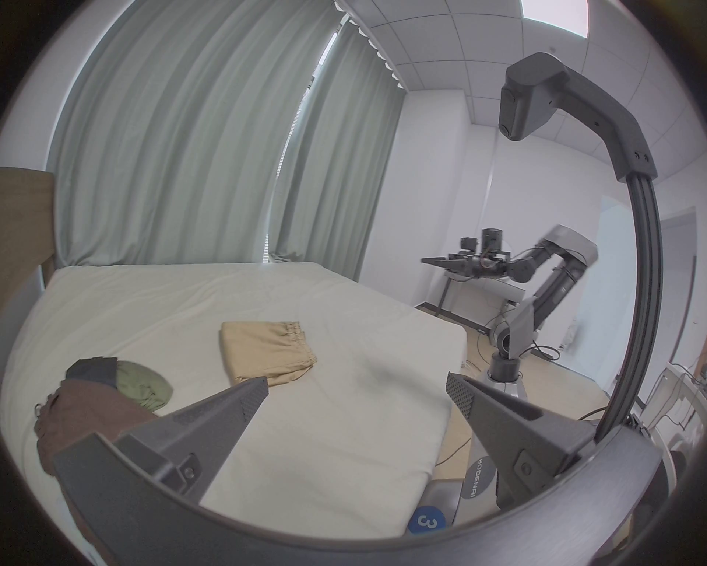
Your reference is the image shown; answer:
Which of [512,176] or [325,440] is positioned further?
[512,176]

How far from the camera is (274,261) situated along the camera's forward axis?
1.513 metres

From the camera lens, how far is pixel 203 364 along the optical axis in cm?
38.2

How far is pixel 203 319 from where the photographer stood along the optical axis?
21.27 inches

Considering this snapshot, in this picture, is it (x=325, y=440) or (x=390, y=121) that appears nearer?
(x=325, y=440)

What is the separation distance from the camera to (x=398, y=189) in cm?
215.4

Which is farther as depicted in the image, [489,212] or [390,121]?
[489,212]

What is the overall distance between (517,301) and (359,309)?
210.3cm

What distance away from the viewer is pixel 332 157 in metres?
1.539

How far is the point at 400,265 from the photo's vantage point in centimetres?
227.4

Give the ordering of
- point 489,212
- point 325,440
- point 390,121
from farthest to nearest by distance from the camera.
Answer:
point 489,212 → point 390,121 → point 325,440

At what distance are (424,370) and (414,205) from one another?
6.526ft

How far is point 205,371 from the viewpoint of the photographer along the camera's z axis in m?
0.365

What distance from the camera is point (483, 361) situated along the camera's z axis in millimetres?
1658

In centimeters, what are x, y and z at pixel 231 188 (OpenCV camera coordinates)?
(-78.6, -61.4, 101.8)

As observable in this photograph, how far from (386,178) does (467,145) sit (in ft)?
4.802

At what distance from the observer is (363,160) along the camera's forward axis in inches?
72.24

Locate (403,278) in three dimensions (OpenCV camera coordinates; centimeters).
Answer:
(60.6, -6.1, 227.9)

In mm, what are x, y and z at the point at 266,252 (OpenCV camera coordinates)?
(-700, -248, 1445)

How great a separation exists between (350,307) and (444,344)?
522mm

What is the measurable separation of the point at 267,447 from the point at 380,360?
17.40 inches

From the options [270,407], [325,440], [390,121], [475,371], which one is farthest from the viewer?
[390,121]

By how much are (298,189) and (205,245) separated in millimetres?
807
